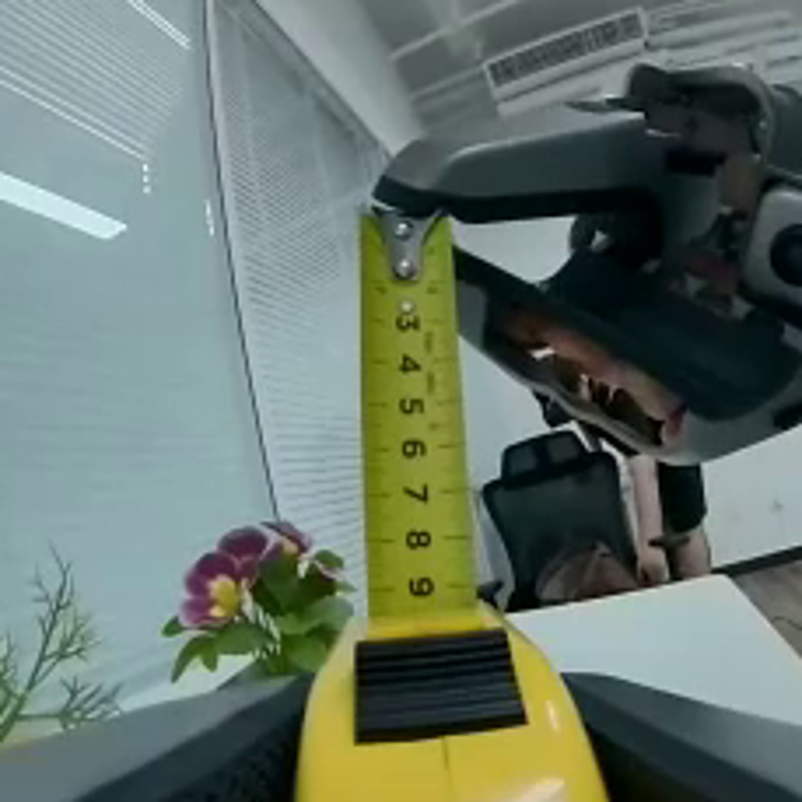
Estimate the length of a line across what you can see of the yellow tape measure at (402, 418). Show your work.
Actual span ~ 2.1 cm
Edges: (363, 421), (461, 416)
Span in pixels = sqrt((461 - 363)**2 + (421 - 416)**2) = 98 px
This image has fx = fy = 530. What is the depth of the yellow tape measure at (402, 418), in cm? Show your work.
Distance from the camera = focal length * actual span / span in pixels = 530 * 2.1 / 98 = 11.4 cm
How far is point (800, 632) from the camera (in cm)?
178.7
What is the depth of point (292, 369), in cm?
98.8
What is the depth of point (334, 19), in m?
1.864
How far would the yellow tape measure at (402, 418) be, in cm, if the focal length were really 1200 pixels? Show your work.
Distance from the camera = focal length * actual span / span in pixels = 1200 * 2.1 / 98 = 25.7 cm
